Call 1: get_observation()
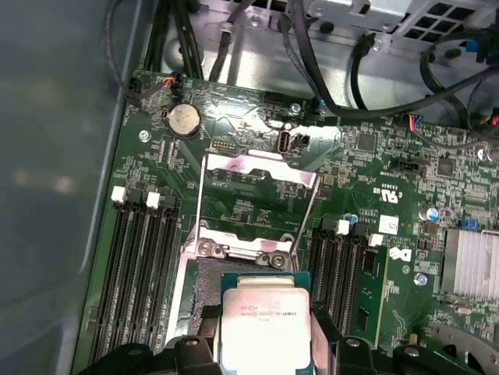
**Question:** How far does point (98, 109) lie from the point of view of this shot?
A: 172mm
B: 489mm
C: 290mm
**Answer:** A

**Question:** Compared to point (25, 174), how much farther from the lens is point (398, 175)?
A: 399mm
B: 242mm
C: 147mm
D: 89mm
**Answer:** D

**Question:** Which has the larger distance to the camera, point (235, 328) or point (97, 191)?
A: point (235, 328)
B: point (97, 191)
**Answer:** B

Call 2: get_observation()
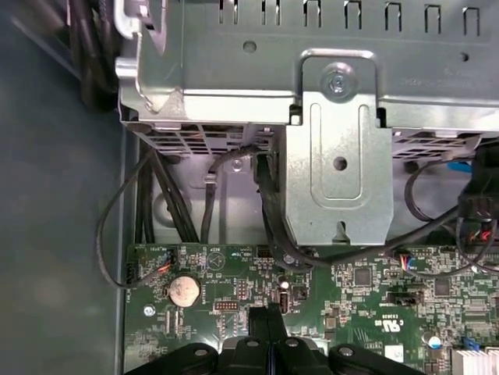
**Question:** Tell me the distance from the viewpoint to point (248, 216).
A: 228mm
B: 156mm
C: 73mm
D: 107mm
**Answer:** A

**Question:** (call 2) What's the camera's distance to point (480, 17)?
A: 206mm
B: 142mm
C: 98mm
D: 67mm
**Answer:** B

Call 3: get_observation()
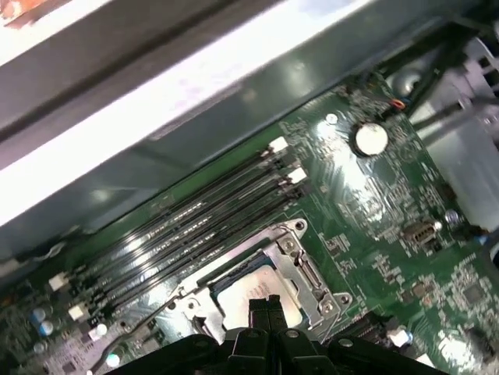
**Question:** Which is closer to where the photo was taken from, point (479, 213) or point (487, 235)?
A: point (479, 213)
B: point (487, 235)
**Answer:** B

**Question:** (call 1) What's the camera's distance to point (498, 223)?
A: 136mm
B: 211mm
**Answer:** B

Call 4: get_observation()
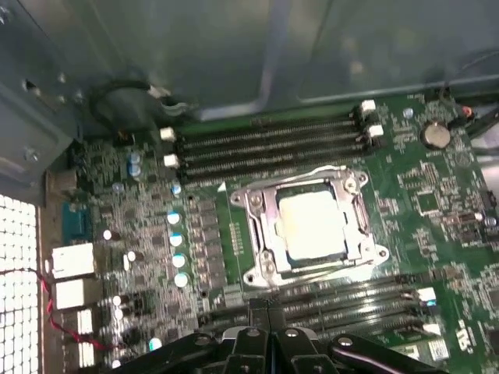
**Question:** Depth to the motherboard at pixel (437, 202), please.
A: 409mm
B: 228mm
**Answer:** B

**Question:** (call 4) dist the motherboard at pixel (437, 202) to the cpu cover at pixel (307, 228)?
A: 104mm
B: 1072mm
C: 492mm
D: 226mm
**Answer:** A

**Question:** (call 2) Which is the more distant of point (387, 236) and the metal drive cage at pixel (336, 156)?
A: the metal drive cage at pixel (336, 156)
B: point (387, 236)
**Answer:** B

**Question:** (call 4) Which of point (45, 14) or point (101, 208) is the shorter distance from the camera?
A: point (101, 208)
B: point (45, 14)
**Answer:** B

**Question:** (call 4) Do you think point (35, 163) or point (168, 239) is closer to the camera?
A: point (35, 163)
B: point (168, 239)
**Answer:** A

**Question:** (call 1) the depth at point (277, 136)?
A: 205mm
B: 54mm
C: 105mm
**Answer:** A

